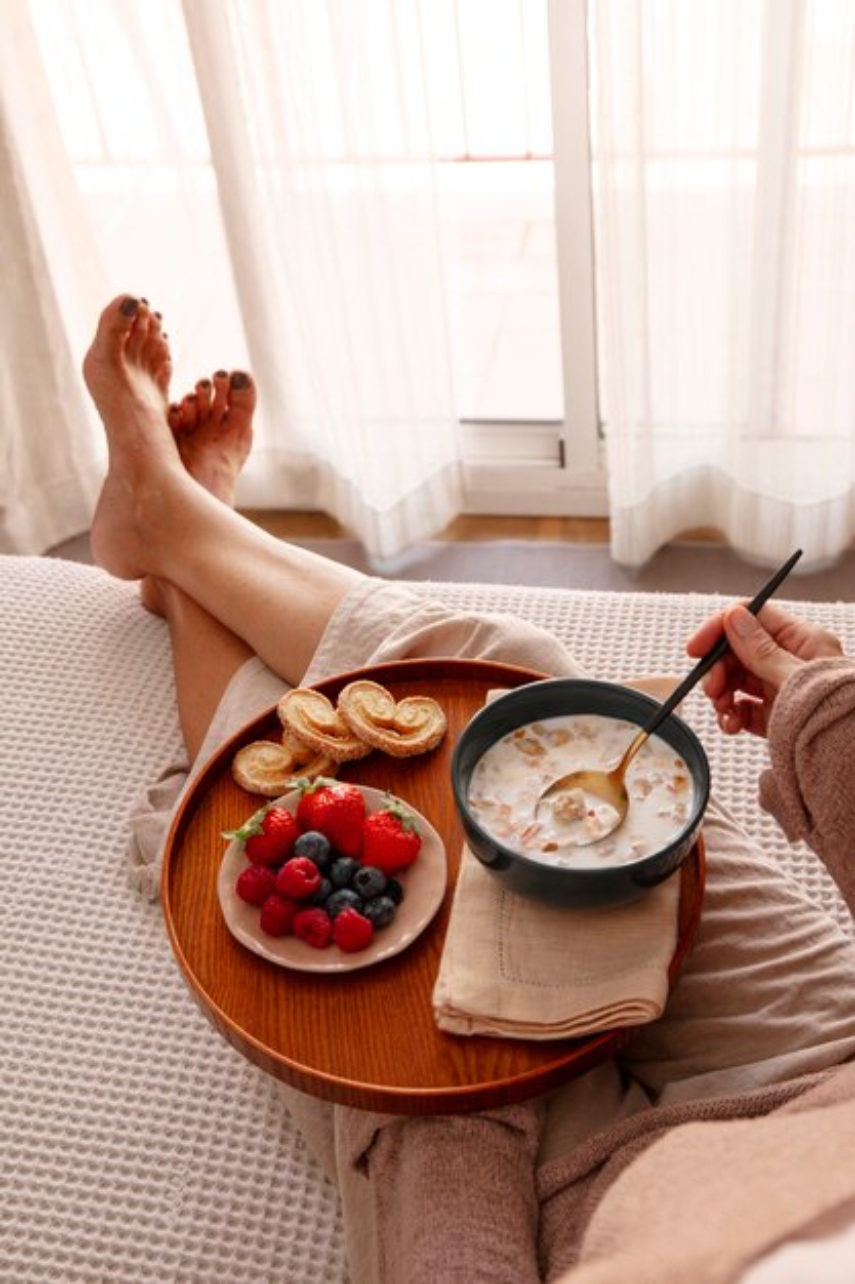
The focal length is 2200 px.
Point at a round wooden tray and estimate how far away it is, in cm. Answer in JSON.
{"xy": [384, 995], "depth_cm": 132.3}
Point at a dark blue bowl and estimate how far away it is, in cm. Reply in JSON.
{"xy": [589, 876], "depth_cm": 126.0}
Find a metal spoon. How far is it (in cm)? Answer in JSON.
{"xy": [616, 776], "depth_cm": 132.3}
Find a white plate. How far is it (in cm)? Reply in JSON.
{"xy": [333, 956], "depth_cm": 133.8}
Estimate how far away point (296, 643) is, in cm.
165.3
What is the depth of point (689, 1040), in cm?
136.7
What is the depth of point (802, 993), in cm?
136.0
